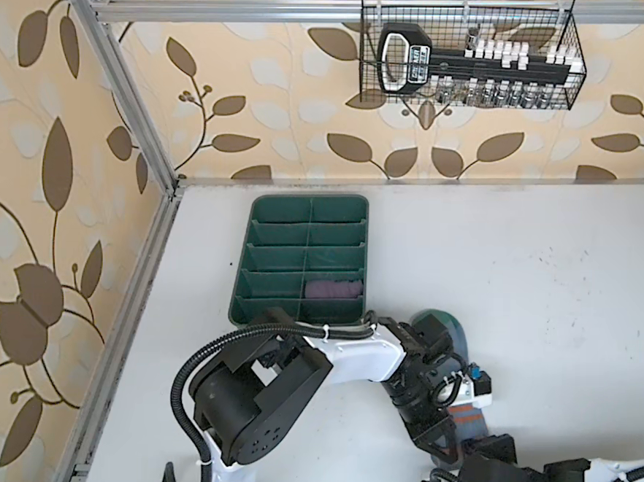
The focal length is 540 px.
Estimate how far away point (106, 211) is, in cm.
104.0
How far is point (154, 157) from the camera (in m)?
1.195
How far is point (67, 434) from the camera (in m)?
0.911
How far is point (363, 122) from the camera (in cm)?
113.6
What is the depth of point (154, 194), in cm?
122.9
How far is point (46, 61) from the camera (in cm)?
83.5
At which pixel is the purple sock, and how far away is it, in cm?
(313, 288), 98.0 cm
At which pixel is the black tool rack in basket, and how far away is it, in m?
(480, 72), 0.846 m
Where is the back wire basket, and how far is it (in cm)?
(465, 45), 82.1 cm
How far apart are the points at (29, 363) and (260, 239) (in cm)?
43.8
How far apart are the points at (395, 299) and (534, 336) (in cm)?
26.9
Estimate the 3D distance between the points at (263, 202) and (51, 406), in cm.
49.7
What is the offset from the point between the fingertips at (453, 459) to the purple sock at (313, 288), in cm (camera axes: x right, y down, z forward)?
-23.9, -25.1, 14.8
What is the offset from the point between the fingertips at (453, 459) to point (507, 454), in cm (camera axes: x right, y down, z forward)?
6.7, -3.9, -7.7
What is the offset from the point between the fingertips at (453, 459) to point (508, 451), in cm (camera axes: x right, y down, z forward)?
6.8, -4.4, -7.6
